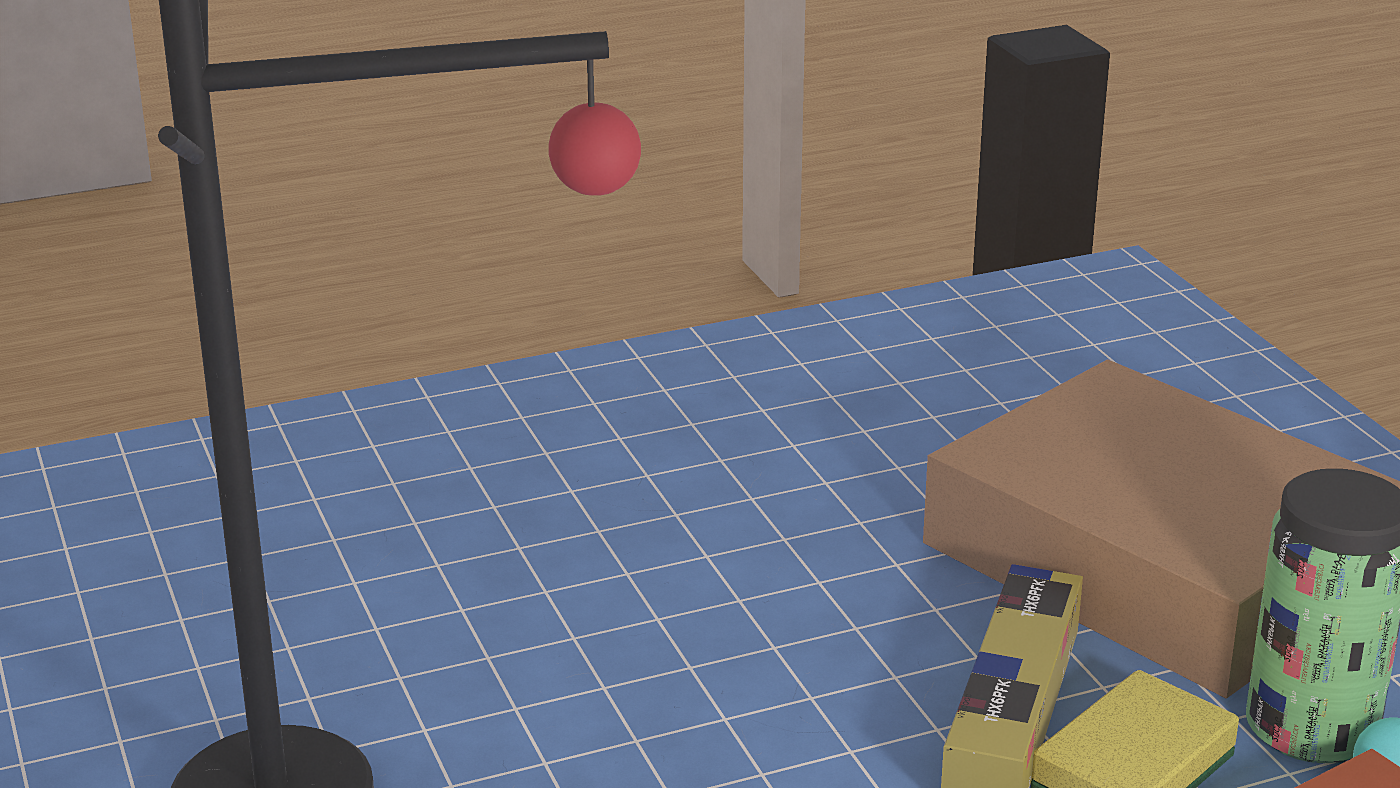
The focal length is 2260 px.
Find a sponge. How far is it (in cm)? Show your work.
Pixel: (1138, 740)
Opposite edges: (1062, 728), (1237, 728)
Size in pixels = 1237 - 1062 = 175 px
True size ~ 9.5 cm
Depth = focal length * true size / size in pixels = 2260 * 9.5 / 175 = 122.7 cm
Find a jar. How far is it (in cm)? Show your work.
Pixel: (1327, 615)
Opposite edges: (1309, 761), (1350, 470)
Size in pixels = sqrt((1350 - 1309)**2 + (761 - 470)**2) = 294 px
True size ~ 15.9 cm
Depth = focal length * true size / size in pixels = 2260 * 15.9 / 294 = 122.2 cm
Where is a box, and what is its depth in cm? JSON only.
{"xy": [1129, 512], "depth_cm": 132.4}
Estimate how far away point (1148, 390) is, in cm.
145.4
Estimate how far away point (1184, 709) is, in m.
1.221
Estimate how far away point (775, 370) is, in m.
1.616
